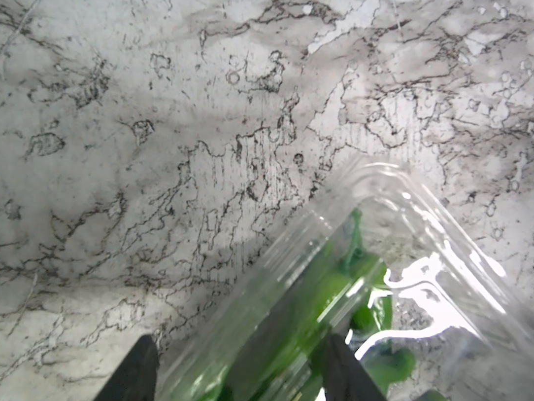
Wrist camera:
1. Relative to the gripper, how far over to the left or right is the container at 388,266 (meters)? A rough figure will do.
0.08 m to the right
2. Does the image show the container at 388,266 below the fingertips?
no
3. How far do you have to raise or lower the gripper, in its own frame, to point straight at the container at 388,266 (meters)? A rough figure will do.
0.03 m down
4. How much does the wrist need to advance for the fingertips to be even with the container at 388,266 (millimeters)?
62 mm
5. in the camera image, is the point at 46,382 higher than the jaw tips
no
